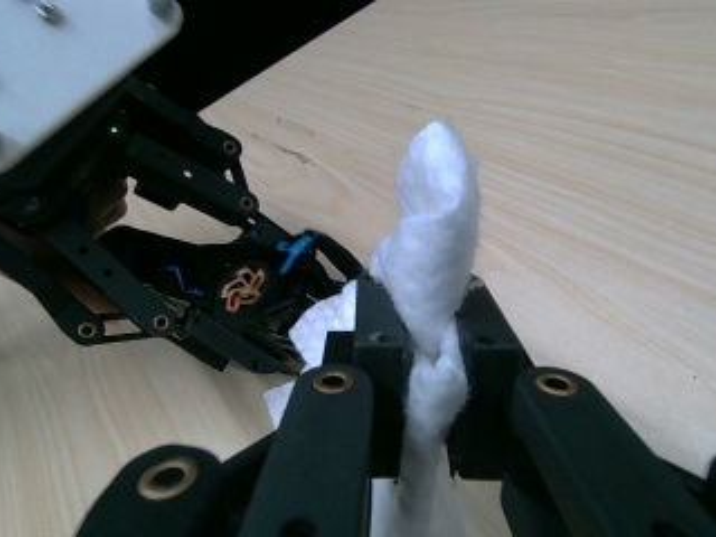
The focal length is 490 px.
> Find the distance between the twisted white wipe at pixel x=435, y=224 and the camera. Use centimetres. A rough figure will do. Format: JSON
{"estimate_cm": 8}
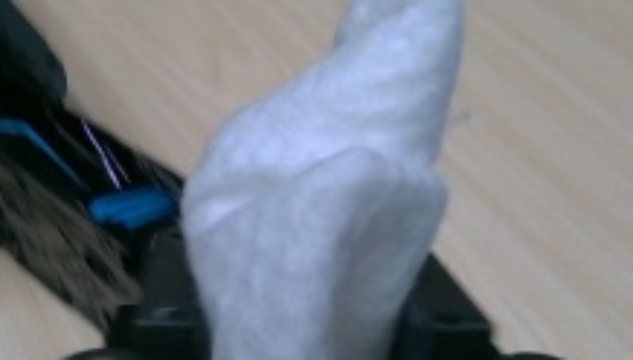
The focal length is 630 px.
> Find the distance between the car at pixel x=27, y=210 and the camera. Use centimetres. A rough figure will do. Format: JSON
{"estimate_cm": 16}
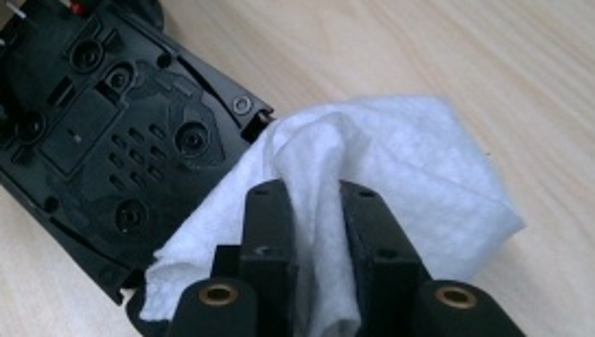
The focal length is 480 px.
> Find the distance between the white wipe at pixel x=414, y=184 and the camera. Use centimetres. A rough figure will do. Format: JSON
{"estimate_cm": 10}
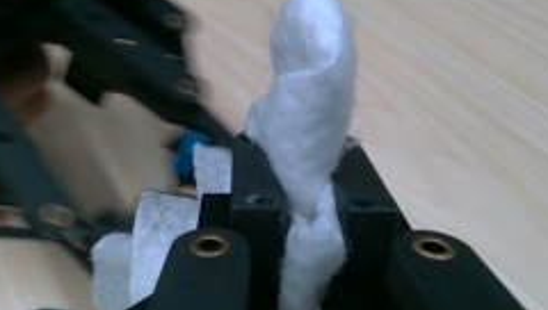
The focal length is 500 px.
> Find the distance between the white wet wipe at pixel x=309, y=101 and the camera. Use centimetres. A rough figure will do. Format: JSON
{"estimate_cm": 8}
